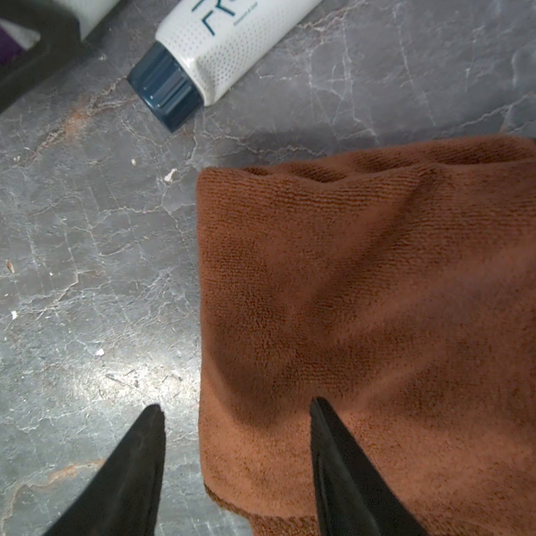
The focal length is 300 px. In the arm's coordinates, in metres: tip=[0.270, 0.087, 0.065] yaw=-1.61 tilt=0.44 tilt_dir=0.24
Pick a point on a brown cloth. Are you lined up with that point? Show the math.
Brown cloth: pixel (409, 278)
Going straight down, the gripper lands at: (246, 389)
Offset right in the picture ≈ 0.062 m
Offset up in the picture ≈ 0.045 m
Picture right, in the arm's axes = (cos(yaw), sin(yaw)) = (cos(-1.61), sin(-1.61)) = (-0.039, -0.999)
Picture up, in the arm's axes = (-sin(yaw), cos(yaw)) = (0.999, -0.039)
Move = offset right × picture right + offset up × picture up = 0.062 × (-0.039, -0.999) + 0.045 × (0.999, -0.039) = (0.043, -0.064) m
New position = tip + move = (0.270, 0.087) + (0.043, -0.064) = (0.313, 0.023) m
Length of the move = √(0.043² + (-0.064)²) = 0.077 m
Lined up (within 0.02 m)? 0.077 ≥ 0.02, so no
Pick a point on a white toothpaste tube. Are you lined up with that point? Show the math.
White toothpaste tube: pixel (212, 36)
Going straight down, the gripper lands at: (246, 389)
Offset right in the picture ≈ -0.012 m
Offset up in the picture ≈ 0.128 m
Picture right, in the arm's axes = (cos(yaw), sin(yaw)) = (cos(-1.61), sin(-1.61)) = (-0.039, -0.999)
Picture up, in the arm's axes = (-sin(yaw), cos(yaw)) = (0.999, -0.039)
Move = offset right × picture right + offset up × picture up = -0.012 × (-0.039, -0.999) + 0.128 × (0.999, -0.039) = (0.128, 0.007) m
New position = tip + move = (0.270, 0.087) + (0.128, 0.007) = (0.398, 0.094) m
Length of the move = √(0.128² + 0.007²) = 0.128 m
Lined up (within 0.02 m)? 0.128 ≥ 0.02, so no
